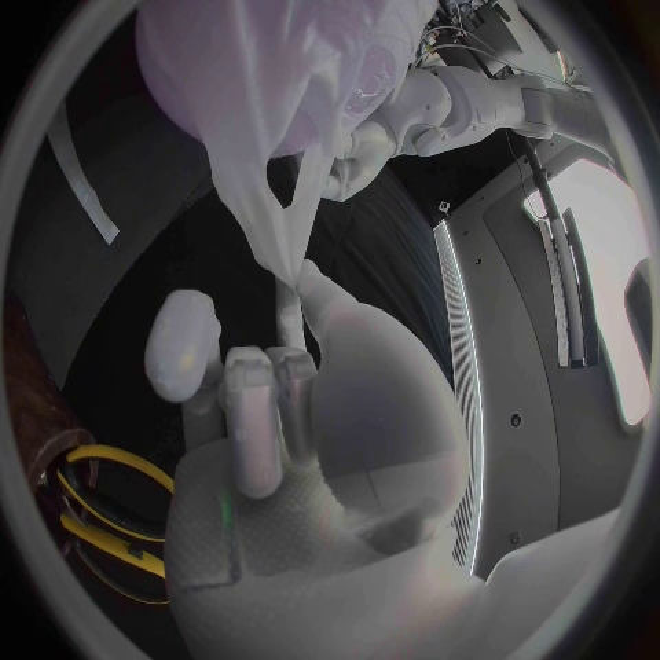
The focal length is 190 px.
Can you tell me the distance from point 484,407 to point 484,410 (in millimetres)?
16

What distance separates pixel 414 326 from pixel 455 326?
734mm

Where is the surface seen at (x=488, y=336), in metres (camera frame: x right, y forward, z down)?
(1.303, 1.129, 0.044)

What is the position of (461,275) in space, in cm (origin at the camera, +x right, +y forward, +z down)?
(140.6, 157.0, -44.0)

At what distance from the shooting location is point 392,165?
6.114ft

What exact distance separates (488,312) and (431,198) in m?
1.494

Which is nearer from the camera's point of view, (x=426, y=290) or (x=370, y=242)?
(x=370, y=242)

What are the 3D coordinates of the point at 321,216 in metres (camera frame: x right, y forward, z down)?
(-0.015, 0.837, -0.438)

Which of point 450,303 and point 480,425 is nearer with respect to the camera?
point 480,425

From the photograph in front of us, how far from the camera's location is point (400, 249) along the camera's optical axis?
127.1 centimetres

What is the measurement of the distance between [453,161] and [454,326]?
1653 mm

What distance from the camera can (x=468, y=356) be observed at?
1.232 m

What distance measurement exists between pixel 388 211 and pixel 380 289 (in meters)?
0.770

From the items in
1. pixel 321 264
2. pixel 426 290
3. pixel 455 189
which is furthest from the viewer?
pixel 455 189

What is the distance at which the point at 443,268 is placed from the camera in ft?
5.948

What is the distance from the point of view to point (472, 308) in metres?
1.345

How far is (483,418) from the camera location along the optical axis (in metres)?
0.952

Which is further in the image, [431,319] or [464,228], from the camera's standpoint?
[464,228]

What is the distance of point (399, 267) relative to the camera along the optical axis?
45.91 inches

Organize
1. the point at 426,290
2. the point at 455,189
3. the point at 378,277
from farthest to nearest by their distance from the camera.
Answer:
the point at 455,189 > the point at 426,290 > the point at 378,277

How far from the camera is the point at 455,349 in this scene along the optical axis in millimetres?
1355

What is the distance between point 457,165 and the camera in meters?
1.576

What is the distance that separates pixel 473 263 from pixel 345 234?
150.9 cm
